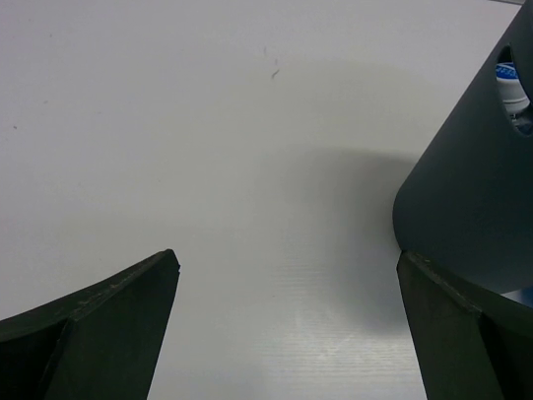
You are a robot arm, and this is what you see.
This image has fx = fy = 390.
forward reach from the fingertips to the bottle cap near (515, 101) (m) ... 0.111
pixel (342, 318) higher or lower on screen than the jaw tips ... lower
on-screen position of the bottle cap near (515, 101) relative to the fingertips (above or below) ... above
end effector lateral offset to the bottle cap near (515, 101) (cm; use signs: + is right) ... 13.2
